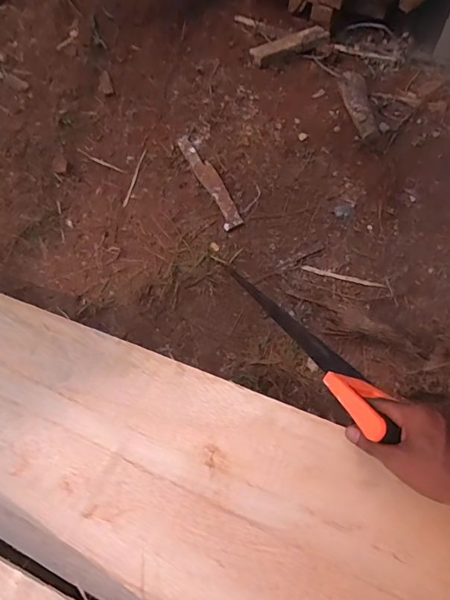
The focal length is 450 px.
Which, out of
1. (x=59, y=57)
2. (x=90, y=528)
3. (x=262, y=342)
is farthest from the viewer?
(x=59, y=57)

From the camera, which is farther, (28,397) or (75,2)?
(75,2)

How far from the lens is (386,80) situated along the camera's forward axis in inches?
43.05

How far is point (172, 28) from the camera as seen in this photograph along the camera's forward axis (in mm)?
1149

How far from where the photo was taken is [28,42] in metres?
1.145

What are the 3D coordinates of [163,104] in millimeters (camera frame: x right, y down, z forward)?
(-143, -453, 1032)

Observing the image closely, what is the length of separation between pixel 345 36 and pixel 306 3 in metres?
0.130

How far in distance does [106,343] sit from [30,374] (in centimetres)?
10.0

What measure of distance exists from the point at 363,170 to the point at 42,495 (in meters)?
0.828

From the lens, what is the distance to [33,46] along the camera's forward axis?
3.739 ft

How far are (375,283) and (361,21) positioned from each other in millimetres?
736

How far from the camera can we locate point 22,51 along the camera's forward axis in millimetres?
1134

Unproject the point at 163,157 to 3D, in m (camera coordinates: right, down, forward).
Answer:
(-0.133, -0.309, 0.963)

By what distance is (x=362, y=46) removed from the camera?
3.851 feet

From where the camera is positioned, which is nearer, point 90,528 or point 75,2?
point 90,528

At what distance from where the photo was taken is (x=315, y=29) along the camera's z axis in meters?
1.148

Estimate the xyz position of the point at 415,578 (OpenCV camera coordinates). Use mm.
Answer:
(181, 265, 423)

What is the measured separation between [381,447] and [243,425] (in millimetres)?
148

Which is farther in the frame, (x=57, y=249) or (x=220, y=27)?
(x=220, y=27)

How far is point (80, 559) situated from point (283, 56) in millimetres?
1134

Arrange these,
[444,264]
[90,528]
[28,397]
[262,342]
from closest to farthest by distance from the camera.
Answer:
[90,528], [28,397], [262,342], [444,264]

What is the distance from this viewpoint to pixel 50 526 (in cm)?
46.1

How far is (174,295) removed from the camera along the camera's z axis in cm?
82.1
